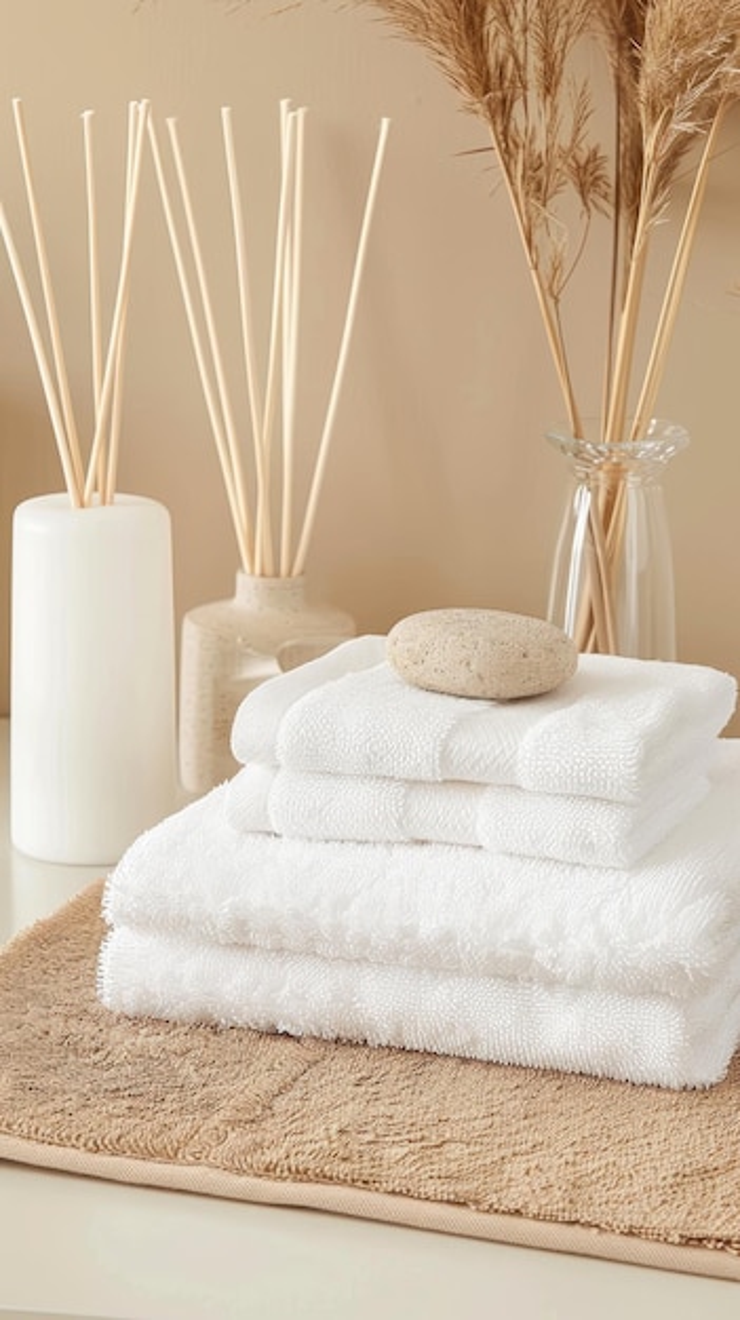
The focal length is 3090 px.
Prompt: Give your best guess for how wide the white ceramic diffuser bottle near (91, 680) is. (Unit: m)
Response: 0.07

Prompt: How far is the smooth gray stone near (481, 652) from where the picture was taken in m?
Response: 1.13

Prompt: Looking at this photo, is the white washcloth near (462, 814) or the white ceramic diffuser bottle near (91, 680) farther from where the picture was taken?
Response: white ceramic diffuser bottle

